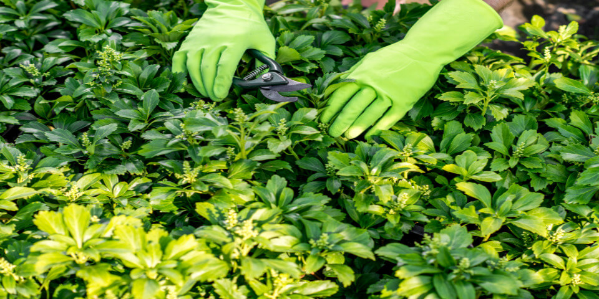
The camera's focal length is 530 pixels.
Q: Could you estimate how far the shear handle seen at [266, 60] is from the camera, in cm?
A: That's 81.4 centimeters.
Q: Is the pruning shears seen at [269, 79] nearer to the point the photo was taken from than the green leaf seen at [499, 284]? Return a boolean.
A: false
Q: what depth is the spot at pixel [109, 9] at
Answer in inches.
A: 35.2 inches from the camera.
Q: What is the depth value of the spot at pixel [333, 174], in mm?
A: Maybe 701 millimeters.
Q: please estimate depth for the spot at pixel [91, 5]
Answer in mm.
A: Close to 897 millimeters.
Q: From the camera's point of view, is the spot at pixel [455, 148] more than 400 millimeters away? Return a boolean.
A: true
